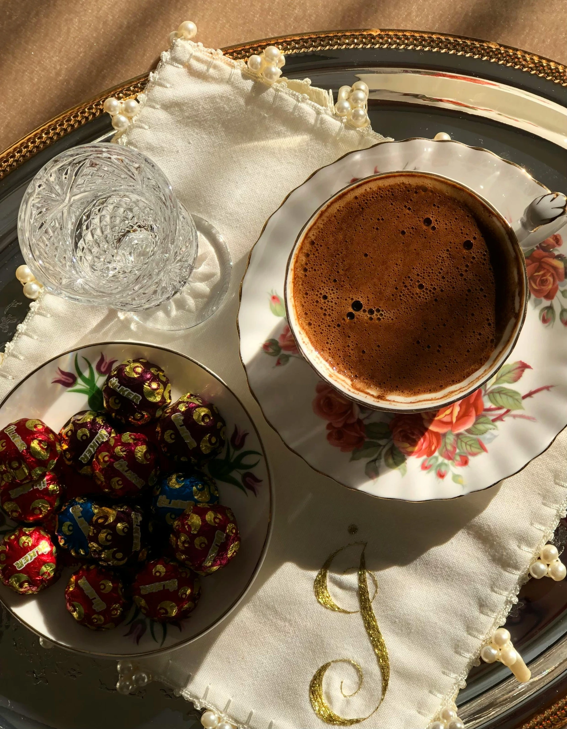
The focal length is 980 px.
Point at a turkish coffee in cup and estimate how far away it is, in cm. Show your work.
Pixel: (406, 290)
Edges: (290, 327), (520, 255)
Size in the image = sqrt((520 - 290)**2 + (327 - 255)**2) = 241 px
Real size ~ 6.8 cm
Depth = focal length * real size / size in the image = 980 * 6.8 / 241 = 27.7 cm
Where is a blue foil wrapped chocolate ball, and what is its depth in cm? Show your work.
Pixel: (182, 494)
Edges: (153, 505), (214, 482)
Size in the image = sqrt((214 - 153)**2 + (505 - 482)**2) = 65 px
Real size ~ 1.9 cm
Depth = focal length * real size / size in the image = 980 * 1.9 / 65 = 28.6 cm
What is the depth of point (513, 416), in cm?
28.8
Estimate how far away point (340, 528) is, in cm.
30.5
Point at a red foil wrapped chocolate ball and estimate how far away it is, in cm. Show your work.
Pixel: (205, 537)
Edges: (185, 564), (228, 508)
Size in the image = sqrt((228 - 185)**2 + (564 - 508)**2) = 71 px
Real size ~ 2.0 cm
Depth = focal length * real size / size in the image = 980 * 2.0 / 71 = 27.6 cm
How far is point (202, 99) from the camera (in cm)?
31.5
